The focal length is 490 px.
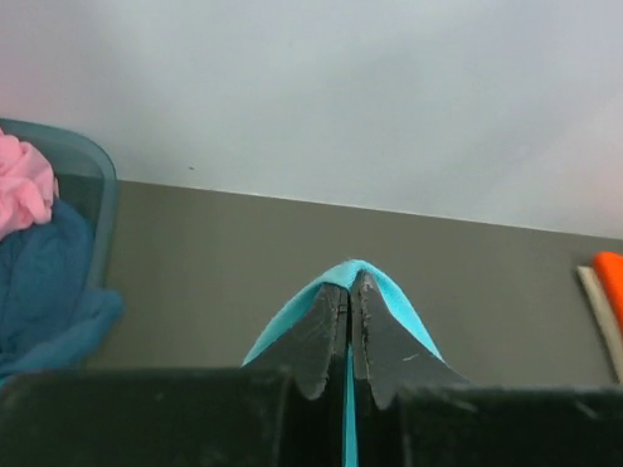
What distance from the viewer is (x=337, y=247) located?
69.4 cm

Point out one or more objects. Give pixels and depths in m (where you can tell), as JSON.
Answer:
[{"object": "turquoise t-shirt", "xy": [395, 297]}, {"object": "teal bin", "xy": [87, 178], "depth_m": 0.618}]

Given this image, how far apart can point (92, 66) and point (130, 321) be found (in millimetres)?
277

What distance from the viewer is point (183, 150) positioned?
0.628 m

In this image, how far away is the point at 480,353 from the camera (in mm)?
655

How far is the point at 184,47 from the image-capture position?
0.500m

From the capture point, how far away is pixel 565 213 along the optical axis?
0.783 m

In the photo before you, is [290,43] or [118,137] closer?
[290,43]

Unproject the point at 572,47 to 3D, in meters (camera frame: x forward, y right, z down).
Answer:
(0.510, 0.285, -0.204)

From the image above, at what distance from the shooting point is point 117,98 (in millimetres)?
553

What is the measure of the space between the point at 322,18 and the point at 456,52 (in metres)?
0.150

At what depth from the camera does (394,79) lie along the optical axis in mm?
542

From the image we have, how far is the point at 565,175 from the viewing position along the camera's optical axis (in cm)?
70.1

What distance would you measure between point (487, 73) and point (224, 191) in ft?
1.239

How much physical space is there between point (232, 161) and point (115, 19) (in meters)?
0.222

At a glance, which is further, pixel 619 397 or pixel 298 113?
pixel 298 113

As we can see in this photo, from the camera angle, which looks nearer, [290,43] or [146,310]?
[290,43]

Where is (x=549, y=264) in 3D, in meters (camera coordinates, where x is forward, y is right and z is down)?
(0.778, 0.390, 0.052)
